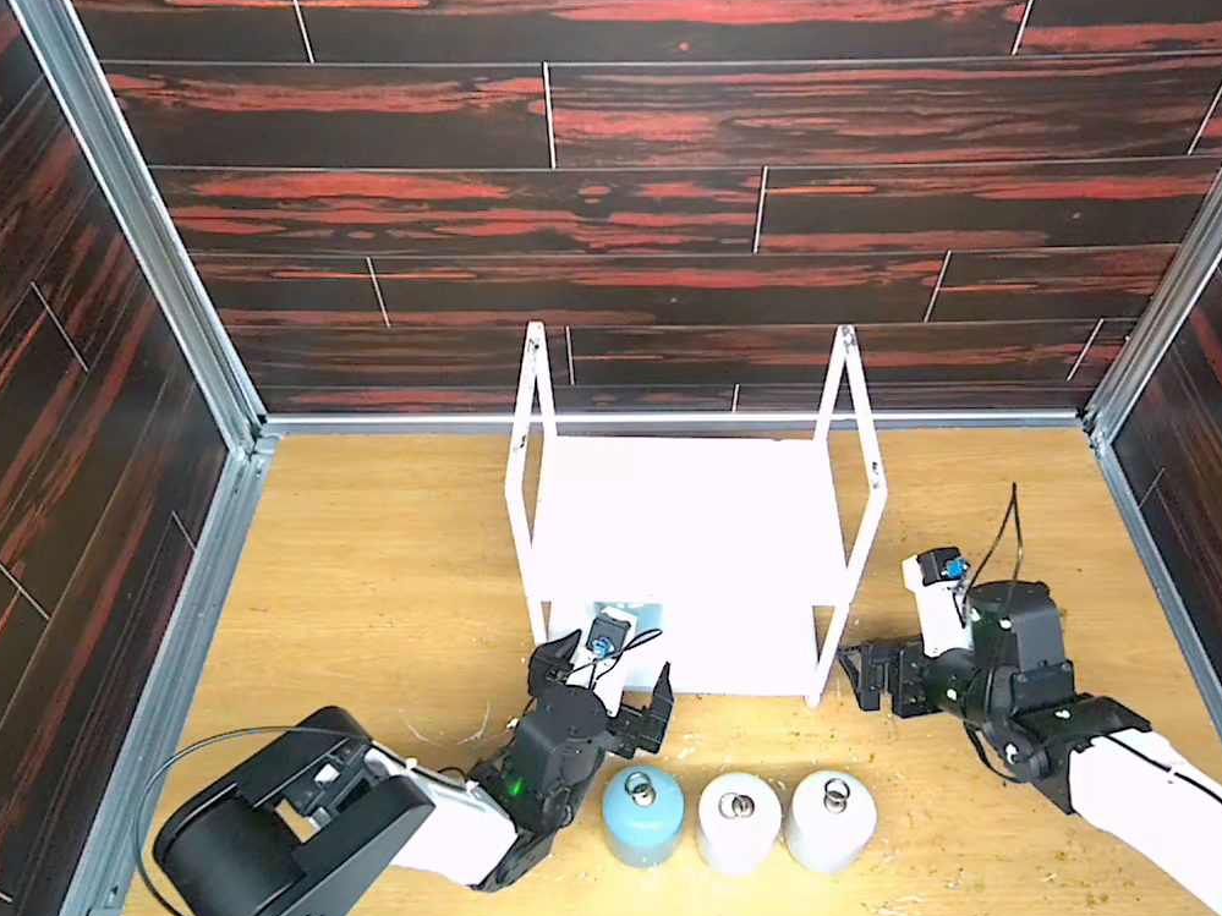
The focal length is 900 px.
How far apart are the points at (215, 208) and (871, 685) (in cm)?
86.5
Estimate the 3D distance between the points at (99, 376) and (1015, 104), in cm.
98.5
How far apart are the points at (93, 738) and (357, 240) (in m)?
0.60
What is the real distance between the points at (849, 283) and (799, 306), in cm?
6.4
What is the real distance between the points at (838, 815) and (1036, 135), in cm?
72.0
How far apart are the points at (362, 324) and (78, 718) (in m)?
0.55
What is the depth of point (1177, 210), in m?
1.00
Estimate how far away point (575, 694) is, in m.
0.73
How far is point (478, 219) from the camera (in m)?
1.00
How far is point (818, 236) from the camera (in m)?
1.02
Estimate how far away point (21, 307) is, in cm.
81.4
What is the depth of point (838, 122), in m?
0.92
